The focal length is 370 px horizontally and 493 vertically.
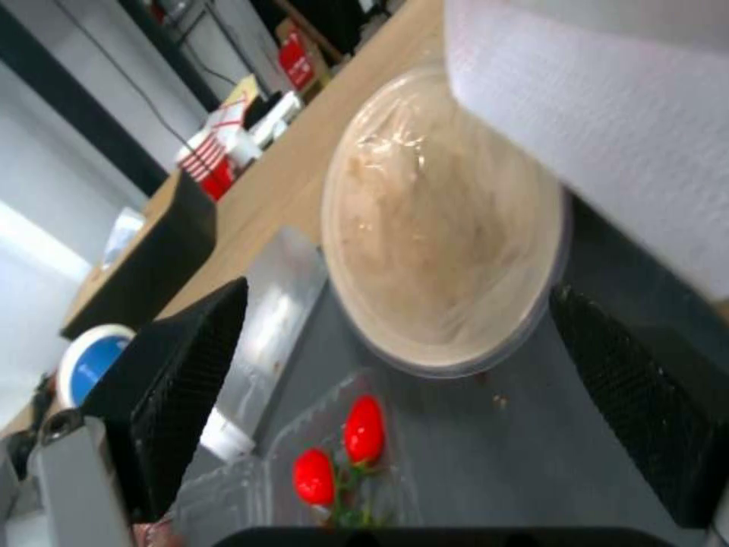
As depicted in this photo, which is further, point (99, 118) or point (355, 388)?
point (99, 118)

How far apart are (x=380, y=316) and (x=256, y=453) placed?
6.06 inches

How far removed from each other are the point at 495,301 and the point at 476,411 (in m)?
0.07

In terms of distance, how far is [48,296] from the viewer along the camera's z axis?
0.57m

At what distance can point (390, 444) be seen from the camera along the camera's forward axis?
0.24m

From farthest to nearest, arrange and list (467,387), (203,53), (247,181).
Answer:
(203,53)
(247,181)
(467,387)

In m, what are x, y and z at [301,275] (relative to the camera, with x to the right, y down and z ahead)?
(-0.056, -0.001, 0.325)

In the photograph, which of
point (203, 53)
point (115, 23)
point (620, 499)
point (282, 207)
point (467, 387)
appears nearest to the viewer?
point (620, 499)

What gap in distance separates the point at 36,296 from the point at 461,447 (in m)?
0.67

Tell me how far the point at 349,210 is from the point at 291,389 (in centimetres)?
12.7

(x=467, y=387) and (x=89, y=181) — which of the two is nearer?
(x=467, y=387)

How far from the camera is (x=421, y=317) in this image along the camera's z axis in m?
0.22

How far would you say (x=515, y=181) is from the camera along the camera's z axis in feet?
0.73

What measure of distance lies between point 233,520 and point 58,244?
1.672 feet

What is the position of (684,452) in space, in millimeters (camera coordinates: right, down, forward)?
(62, 25, 71)

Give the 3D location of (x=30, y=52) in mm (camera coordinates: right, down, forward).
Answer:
(-499, -253, 545)

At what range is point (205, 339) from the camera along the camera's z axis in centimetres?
9.2

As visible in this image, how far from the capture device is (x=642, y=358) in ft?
0.26

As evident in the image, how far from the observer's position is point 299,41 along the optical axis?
7.612 ft

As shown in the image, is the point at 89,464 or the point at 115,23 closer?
the point at 89,464

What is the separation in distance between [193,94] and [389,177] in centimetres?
104.5

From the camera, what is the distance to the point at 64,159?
25.20 inches

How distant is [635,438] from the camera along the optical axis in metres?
0.09
